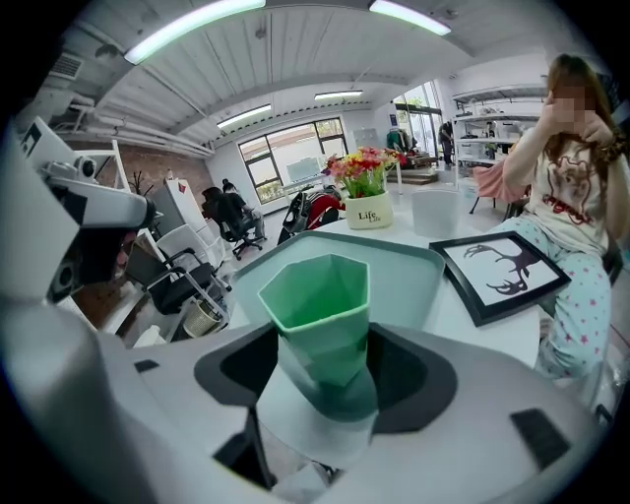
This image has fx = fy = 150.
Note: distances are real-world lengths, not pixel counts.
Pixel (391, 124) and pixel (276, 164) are 4.27 m apart.
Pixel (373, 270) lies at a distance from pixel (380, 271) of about 0.01 m.
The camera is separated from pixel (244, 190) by 4.09 m.
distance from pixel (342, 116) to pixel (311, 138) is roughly 1.18 m
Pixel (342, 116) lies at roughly 3.64 m from the camera.
